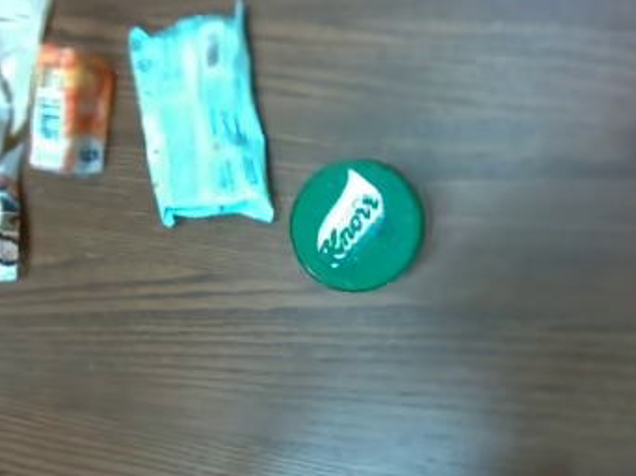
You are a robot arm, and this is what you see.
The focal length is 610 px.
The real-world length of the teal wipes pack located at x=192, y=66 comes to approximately 12.2 centimeters.
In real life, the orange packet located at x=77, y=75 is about 7.4 centimeters long.
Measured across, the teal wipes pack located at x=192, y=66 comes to 7.2 centimeters.
